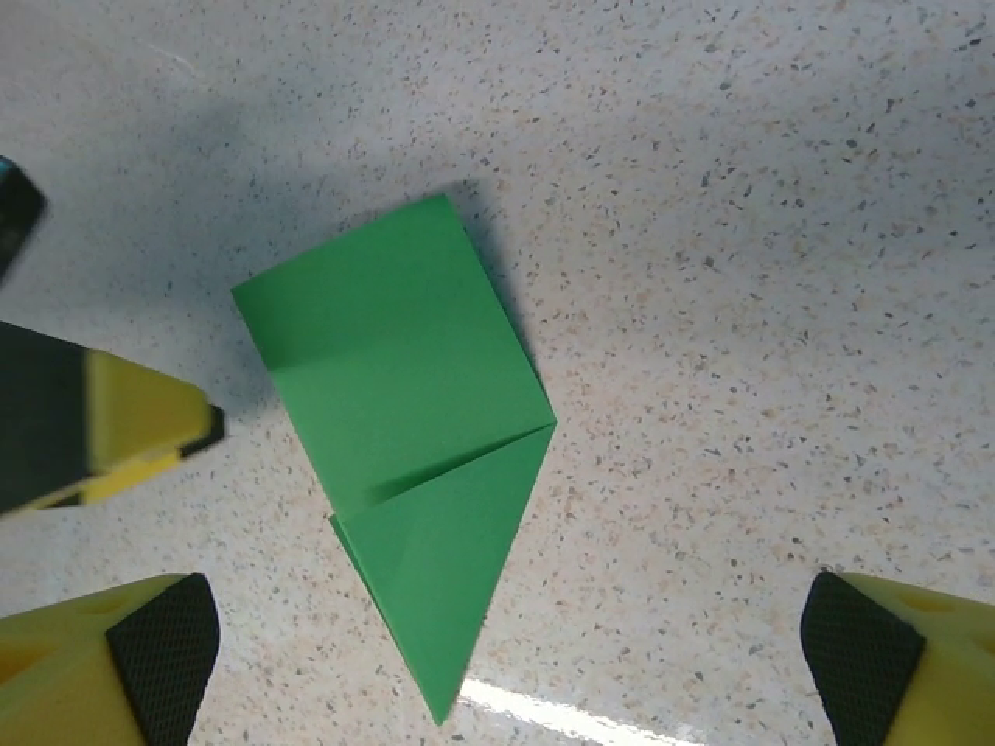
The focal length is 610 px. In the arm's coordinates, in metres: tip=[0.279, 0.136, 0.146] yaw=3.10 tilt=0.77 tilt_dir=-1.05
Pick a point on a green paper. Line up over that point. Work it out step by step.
Green paper: pixel (384, 338)
Where the gripper would land: (690, 536)
Gap right in the image ~ -0.108 m
Gap up in the image ~ 0.078 m
Image right, in the arm's axes = (cos(yaw), sin(yaw)) = (cos(3.10), sin(3.10)) = (-0.999, 0.042)
Image up, in the arm's axes = (-sin(yaw), cos(yaw)) = (-0.042, -0.999)
Move = gap right * image right + gap up * image up = -0.108 * (-0.999, 0.042) + 0.078 * (-0.042, -0.999) = (0.105, -0.082) m
New position = tip + move = (0.279, 0.136) + (0.105, -0.082) = (0.384, 0.054) m
Distance to move = sqrt(0.105**2 + (-0.082)**2) = 0.133 m
Already lined up (within 0.02 m)? 0.133 >= 0.02, so no
